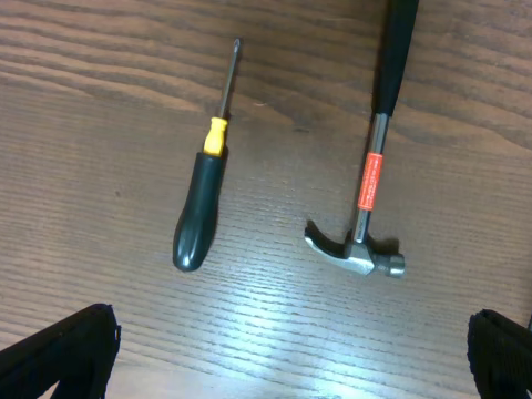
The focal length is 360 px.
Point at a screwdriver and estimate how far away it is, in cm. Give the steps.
Position in the image: (194, 234)
Opposite edges: (185, 270), (240, 50)
Apparent span = sqrt((240 - 185)**2 + (270 - 50)**2) = 227 px
Physical span ~ 14.6 cm
Distance from the camera = focal length * physical span / apparent span = 360 * 14.6 / 227 = 23.2 cm
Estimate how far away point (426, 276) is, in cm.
24.3
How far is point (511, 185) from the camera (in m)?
0.235
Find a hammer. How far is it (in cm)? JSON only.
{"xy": [351, 255], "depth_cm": 22.8}
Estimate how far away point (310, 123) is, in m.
0.235
